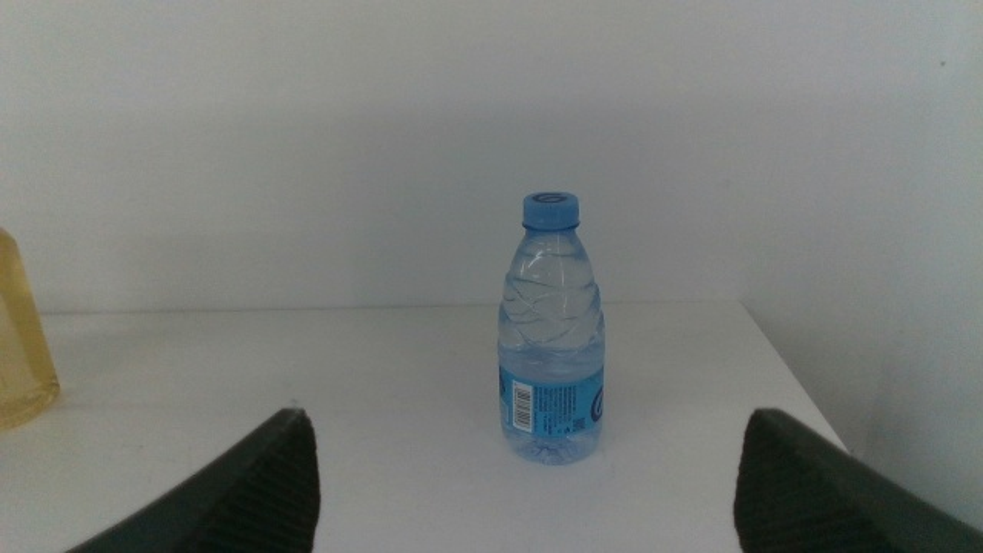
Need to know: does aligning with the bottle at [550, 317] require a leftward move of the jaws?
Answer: no
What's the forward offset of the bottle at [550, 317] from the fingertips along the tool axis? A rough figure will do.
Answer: 26cm
